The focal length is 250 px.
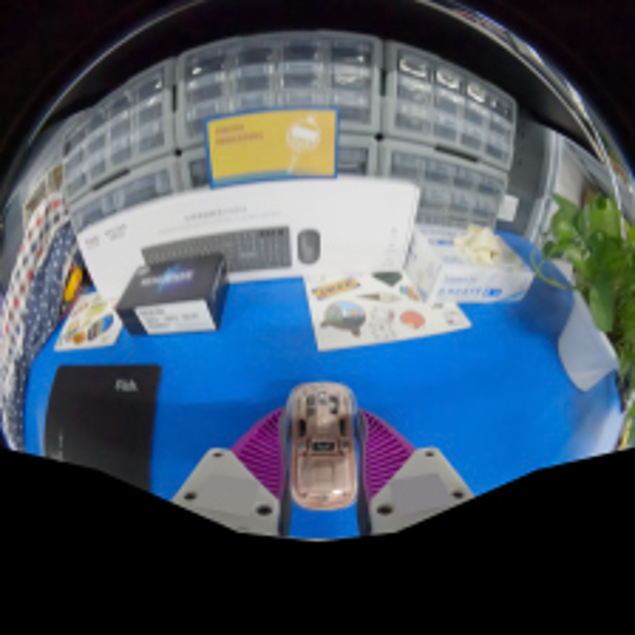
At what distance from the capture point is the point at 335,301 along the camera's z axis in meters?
0.323

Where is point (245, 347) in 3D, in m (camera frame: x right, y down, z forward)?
(-0.083, 0.035, 0.272)

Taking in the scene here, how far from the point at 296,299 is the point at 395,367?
15.6 cm

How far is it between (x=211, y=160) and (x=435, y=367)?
0.347m

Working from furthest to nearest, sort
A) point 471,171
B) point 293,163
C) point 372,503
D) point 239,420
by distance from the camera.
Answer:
point 471,171 > point 293,163 > point 239,420 > point 372,503

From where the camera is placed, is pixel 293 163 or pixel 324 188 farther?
pixel 324 188

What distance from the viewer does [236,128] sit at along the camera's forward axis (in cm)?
20.2

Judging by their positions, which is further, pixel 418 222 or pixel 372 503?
pixel 418 222

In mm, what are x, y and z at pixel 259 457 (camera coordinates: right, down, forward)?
(-27, 64, 97)

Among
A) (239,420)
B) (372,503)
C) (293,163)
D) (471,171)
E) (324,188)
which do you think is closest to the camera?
(372,503)

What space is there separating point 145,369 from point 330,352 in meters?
0.220

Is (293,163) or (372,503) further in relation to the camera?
(293,163)

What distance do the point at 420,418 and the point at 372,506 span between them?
0.167 metres

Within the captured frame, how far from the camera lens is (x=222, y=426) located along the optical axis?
203 millimetres

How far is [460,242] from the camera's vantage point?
0.307m

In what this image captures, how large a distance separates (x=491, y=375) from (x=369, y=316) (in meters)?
0.174

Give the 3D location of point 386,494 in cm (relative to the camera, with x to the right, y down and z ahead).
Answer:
(2.5, 6.5, 7.0)

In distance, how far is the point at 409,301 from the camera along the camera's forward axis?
32.6cm

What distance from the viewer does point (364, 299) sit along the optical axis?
32.8 centimetres

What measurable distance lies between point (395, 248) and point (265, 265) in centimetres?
19.0

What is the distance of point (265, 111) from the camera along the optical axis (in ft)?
0.635

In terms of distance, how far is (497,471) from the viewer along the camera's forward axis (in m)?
0.153

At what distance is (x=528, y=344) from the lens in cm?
26.7
